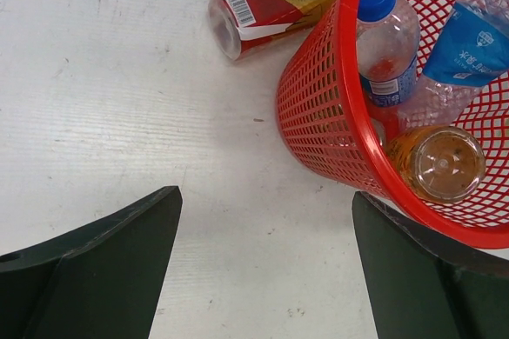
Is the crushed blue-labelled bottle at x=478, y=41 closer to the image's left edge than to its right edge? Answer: no
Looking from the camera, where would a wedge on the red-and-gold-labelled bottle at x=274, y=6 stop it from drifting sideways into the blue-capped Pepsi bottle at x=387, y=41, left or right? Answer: right
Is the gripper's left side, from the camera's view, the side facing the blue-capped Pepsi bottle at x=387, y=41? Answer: no
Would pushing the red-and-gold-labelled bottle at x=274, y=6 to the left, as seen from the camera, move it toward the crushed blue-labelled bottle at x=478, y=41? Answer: no
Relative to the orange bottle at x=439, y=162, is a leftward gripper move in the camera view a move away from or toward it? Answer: away from
